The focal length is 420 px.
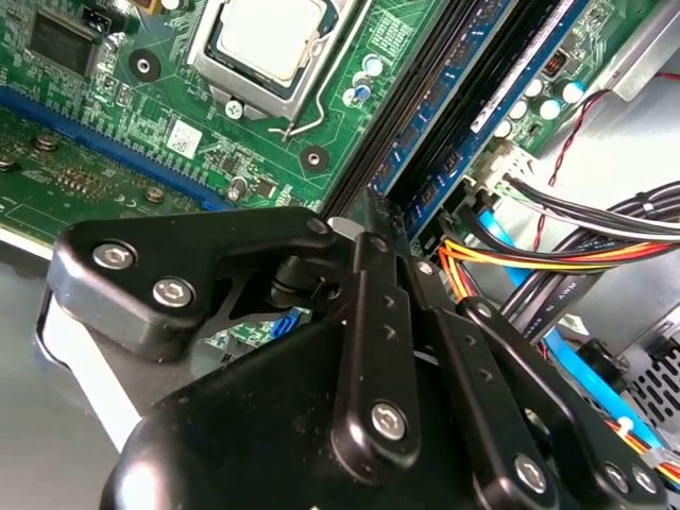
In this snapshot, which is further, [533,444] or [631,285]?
[631,285]

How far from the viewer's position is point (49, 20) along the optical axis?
0.153 m

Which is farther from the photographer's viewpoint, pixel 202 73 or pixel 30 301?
pixel 30 301

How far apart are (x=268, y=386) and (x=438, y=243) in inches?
4.74

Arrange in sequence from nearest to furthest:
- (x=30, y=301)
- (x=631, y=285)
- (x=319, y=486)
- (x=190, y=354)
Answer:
(x=319, y=486), (x=190, y=354), (x=30, y=301), (x=631, y=285)

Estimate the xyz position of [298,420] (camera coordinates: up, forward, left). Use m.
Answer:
(-0.027, 0.068, 0.007)

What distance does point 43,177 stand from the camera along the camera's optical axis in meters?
0.139

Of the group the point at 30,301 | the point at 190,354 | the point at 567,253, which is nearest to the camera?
the point at 190,354

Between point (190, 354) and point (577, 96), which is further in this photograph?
point (577, 96)

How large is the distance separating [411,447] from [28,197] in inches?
5.28

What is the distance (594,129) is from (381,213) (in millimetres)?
111

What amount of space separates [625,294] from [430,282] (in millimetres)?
173

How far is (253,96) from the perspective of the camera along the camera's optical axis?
6.38 inches

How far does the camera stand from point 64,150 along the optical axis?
0.157 meters

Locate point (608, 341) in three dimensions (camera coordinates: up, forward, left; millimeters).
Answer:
(-54, 250, -161)

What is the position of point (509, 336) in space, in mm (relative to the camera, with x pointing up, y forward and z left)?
(-24, 117, -48)

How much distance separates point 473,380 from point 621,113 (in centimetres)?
16.3

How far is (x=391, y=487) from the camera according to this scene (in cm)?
6.4

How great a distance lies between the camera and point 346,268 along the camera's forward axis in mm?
120

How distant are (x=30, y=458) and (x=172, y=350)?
12.7cm

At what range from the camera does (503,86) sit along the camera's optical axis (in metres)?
0.151

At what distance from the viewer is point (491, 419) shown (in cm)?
7.7

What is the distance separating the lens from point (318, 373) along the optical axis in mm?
78
